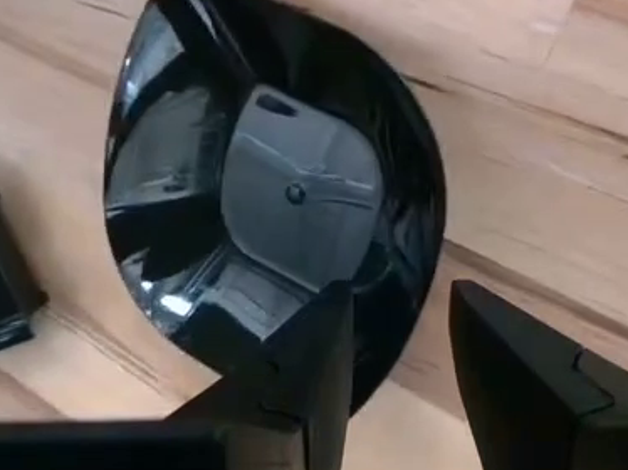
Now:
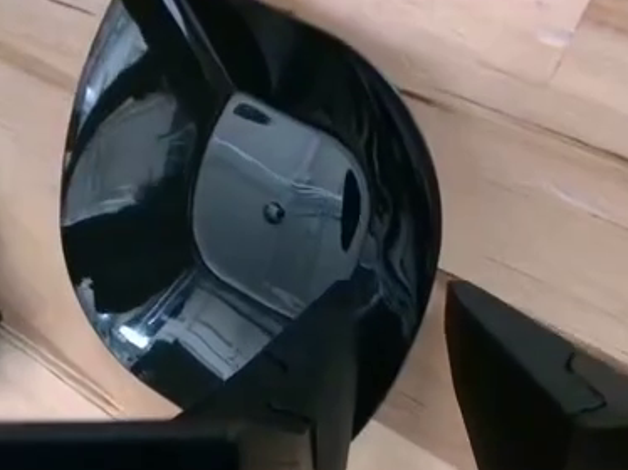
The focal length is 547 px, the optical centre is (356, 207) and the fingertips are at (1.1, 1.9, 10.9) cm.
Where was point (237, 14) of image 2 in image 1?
[259, 15]
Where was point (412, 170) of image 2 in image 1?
[420, 152]
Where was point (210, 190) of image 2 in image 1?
[236, 175]
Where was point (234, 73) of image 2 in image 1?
[256, 66]
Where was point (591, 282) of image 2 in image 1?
[586, 249]
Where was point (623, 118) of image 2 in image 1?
[613, 97]
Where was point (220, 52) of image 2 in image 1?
[244, 49]
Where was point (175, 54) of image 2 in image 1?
[206, 52]
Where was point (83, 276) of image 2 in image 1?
[127, 253]
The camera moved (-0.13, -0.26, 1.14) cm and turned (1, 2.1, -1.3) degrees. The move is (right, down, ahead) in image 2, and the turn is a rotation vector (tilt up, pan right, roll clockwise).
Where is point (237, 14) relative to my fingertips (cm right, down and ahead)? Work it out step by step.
In image 1: (259, 15)
Lens distortion: small
Corrected for the turn = (259, 15) rotated by (-1, -2.1, 1.3) degrees = (243, 22)
Shift in y = 22 - 14 = 8 px, too small to triangulate
Depth: about 9.9 cm
Right of the camera = (x - centre x) * depth / focal length = (237 - 356) * 9.9 / 547 = -2.2 cm
Down from the camera = (y - centre y) * depth / focal length = (14 - 207) * 9.9 / 547 = -3.5 cm
From the fingertips = (right, down, depth) - fingertips = (-2.2, -3.5, 9.9) - (1.1, 1.9, 10.9) = (-3.3, -5.4, -1.0) cm
If I closed now, would that point be between the fingertips? no
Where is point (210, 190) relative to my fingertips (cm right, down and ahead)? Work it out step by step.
In image 1: (236, 175)
Lens distortion: small, but there's too little parallax to triangulate reliably
Depth: about 11.0 cm
Right of the camera = (x - centre x) * depth / focal length = (210 - 356) * 11.0 / 547 = -2.9 cm
Down from the camera = (y - centre y) * depth / focal length = (190 - 207) * 11.0 / 547 = -0.3 cm
From the fingertips = (right, down, depth) - fingertips = (-2.9, -0.3, 11.0) - (1.1, 1.9, 10.9) = (-4.0, -2.2, 0.1) cm
If I closed now, would that point be between the fingertips? no
